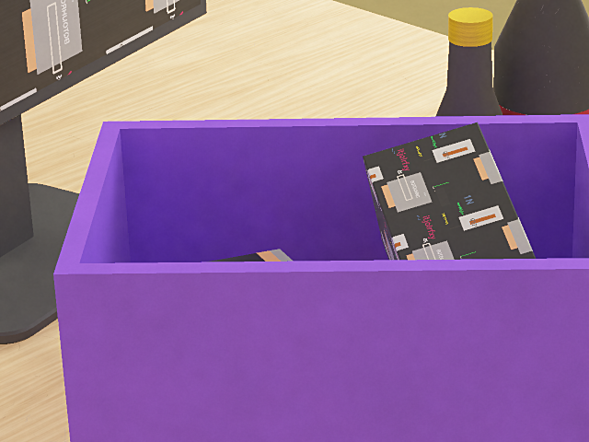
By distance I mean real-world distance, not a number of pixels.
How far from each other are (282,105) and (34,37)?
370 mm

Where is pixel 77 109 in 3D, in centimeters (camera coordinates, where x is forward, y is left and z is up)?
(173.8, 20.2, 10.4)

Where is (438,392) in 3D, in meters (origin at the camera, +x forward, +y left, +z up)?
(0.991, -0.076, -0.091)

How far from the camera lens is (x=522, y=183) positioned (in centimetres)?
114.2

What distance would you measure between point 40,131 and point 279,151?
1.965 ft

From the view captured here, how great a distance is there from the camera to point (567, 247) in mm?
1160

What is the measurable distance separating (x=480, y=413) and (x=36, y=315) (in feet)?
1.538

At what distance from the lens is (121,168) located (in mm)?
1142

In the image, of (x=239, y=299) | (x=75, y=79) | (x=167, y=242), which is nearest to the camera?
(x=239, y=299)

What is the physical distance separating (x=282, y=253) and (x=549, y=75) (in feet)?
0.925

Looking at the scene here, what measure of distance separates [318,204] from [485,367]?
0.688ft

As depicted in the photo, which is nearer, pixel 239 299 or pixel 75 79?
pixel 239 299

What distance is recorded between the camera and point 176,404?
39.38 inches

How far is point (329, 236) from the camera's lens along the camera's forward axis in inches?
45.78

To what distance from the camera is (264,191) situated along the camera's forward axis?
1.151 meters

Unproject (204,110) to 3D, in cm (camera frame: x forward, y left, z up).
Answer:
(172.6, 8.3, 10.2)

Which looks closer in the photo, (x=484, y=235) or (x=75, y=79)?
(x=484, y=235)

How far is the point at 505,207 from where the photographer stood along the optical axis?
40.08 inches

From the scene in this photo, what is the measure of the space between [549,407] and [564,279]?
3.04 inches

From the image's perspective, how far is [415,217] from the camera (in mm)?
1025

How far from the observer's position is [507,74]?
131.1 centimetres

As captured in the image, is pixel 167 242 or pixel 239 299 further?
pixel 167 242

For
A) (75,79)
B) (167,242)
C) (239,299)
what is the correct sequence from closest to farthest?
(239,299), (167,242), (75,79)
